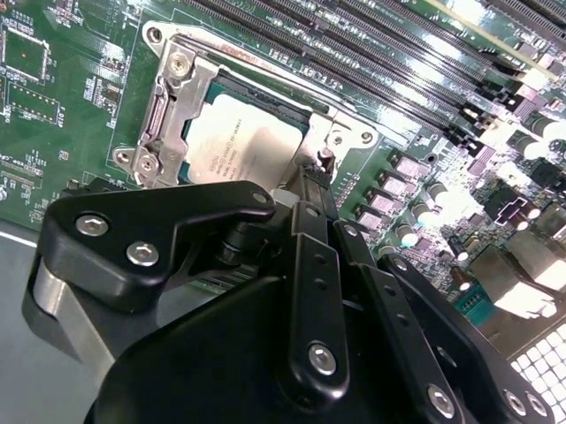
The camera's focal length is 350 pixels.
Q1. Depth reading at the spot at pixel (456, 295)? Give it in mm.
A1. 201 millimeters from the camera.

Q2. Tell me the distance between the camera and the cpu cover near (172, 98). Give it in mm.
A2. Looks like 139 millimeters.

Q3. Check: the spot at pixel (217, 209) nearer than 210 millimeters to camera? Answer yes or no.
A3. yes

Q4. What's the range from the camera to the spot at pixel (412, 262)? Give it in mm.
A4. I'd estimate 189 millimeters.

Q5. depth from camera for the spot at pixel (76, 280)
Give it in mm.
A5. Its depth is about 70 millimeters.

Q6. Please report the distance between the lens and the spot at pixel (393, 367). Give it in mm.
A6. Its depth is about 71 millimeters.

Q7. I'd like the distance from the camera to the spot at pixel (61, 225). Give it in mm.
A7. Estimated at 69 millimeters.

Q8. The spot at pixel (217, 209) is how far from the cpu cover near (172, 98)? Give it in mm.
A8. Just about 66 millimeters.

